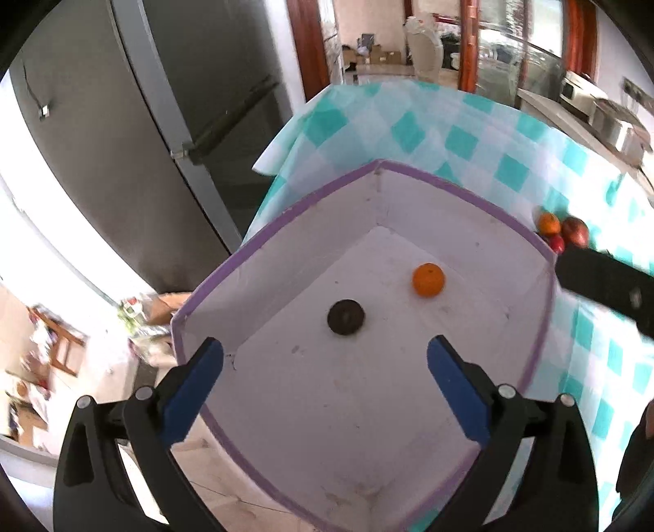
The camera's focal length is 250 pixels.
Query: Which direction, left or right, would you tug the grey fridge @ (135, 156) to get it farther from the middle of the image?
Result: Left.
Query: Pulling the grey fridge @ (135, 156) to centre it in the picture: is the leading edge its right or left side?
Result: Right.
